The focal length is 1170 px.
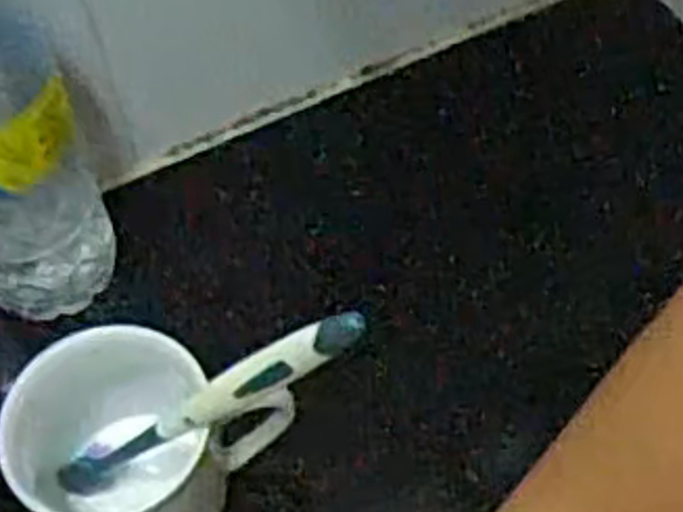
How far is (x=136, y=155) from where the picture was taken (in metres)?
0.578

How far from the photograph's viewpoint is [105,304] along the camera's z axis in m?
0.550

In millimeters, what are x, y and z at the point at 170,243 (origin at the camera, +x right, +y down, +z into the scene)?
(-84, -6, 580)

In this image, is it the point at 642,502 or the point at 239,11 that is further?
the point at 239,11

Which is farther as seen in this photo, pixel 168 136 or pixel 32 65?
pixel 168 136

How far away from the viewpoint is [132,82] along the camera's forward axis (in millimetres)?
550

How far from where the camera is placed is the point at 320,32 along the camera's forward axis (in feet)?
1.944

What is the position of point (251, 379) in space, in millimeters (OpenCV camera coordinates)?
(-30, 42, 399)

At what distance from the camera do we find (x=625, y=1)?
655 mm

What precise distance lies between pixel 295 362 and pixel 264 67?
0.812 ft

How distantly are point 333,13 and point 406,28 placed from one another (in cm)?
4.9

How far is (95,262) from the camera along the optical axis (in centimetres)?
53.6

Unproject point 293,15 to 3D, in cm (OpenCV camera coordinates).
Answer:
(-2.4, -11.9, 57.7)

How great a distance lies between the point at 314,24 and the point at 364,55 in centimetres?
4.0

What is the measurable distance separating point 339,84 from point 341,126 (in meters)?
0.022

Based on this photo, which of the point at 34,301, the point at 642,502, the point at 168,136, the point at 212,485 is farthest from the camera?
the point at 168,136

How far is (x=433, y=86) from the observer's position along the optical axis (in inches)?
25.15

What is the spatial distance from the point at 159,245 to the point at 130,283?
0.027 meters

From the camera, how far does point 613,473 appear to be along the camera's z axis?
0.381m

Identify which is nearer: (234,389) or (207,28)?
(234,389)

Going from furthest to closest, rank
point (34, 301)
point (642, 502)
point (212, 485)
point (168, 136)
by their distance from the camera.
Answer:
1. point (168, 136)
2. point (34, 301)
3. point (212, 485)
4. point (642, 502)

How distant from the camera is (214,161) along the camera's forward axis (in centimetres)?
60.1

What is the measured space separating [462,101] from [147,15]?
0.194 meters
